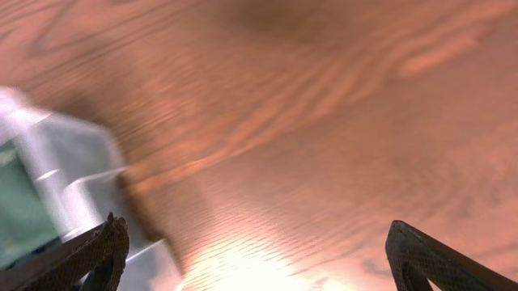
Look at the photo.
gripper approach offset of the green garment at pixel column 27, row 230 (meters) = 0.181
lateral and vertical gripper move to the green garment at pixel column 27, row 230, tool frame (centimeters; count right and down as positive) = (-29.1, 16.6)
